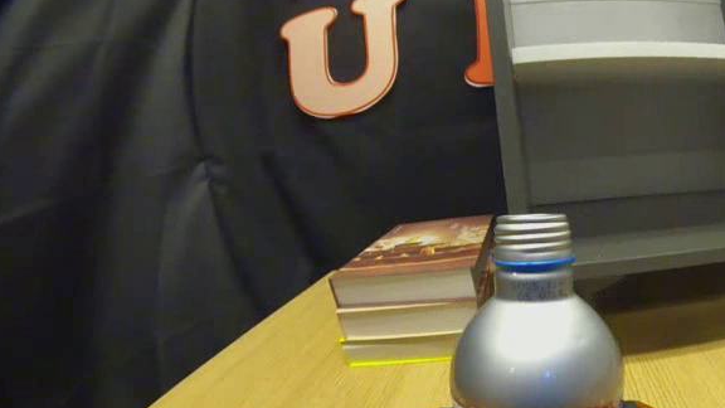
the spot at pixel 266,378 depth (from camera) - 471 mm.
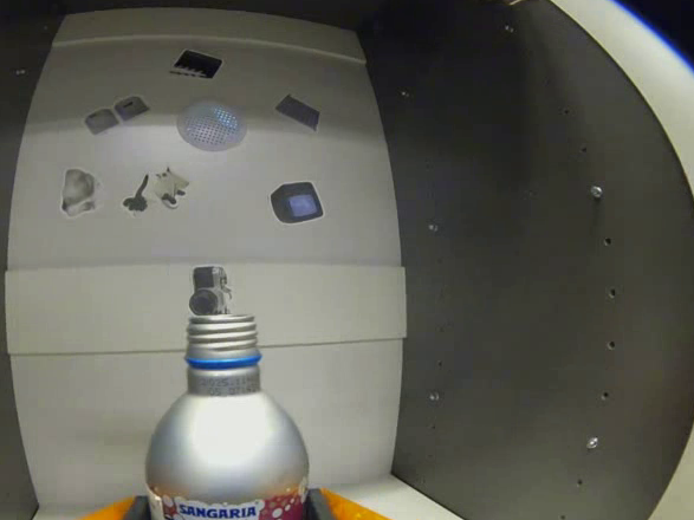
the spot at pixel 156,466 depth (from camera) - 92 mm.
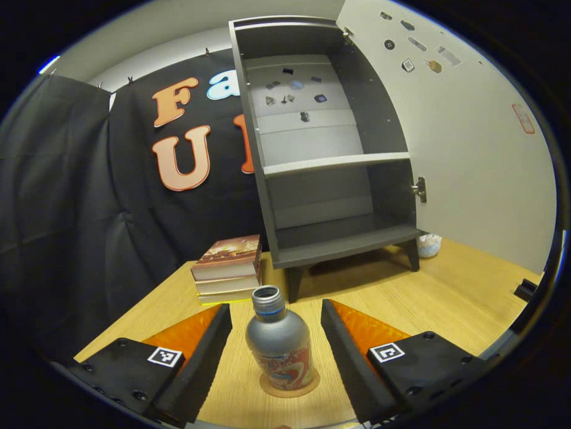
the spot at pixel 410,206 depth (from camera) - 436 mm.
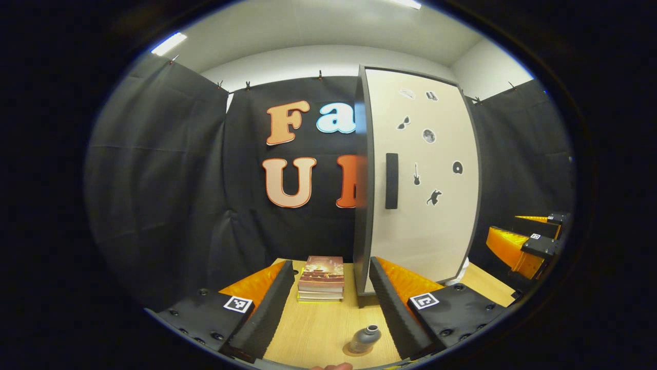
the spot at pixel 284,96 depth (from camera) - 931 mm.
